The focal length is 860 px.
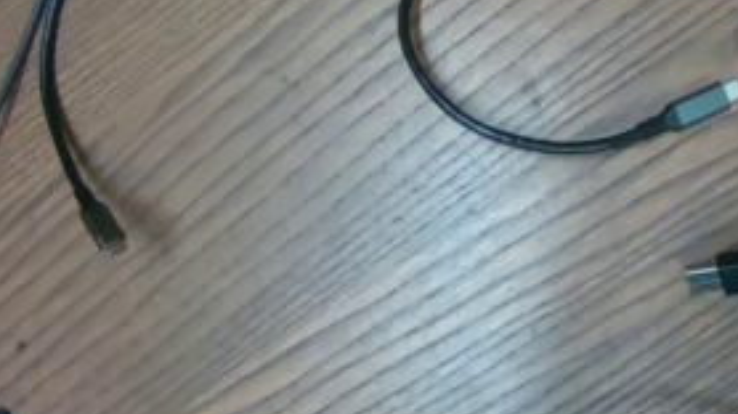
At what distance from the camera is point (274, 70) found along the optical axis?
14.32 inches

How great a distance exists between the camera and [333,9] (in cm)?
35.7

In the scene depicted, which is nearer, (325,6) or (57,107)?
(325,6)

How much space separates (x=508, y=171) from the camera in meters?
0.34

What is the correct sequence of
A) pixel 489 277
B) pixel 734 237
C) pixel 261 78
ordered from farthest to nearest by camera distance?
pixel 261 78
pixel 489 277
pixel 734 237

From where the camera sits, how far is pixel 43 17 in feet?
1.29

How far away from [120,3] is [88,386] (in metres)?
0.17

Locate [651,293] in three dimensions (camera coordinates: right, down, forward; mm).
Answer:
(108, 33, 323)

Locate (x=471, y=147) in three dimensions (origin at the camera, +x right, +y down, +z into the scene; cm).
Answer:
(4.1, -2.4, 34.1)

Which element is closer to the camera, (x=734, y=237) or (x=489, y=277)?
(x=734, y=237)

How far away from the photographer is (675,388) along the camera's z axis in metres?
0.32

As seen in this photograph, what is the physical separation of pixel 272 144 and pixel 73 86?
0.10 meters

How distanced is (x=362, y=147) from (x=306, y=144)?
2.4 cm

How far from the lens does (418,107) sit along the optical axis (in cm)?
34.7

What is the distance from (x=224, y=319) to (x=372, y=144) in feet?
0.32

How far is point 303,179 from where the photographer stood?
360 mm

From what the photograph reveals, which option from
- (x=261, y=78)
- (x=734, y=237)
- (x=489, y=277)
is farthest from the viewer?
(x=261, y=78)

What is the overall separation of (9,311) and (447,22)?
9.07 inches

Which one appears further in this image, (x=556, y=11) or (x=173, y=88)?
(x=173, y=88)

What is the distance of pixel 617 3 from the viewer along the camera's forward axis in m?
0.33

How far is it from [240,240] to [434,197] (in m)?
0.08

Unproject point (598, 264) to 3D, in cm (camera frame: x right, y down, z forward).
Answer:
(8.9, 2.2, 32.8)

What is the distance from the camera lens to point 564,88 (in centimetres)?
33.1
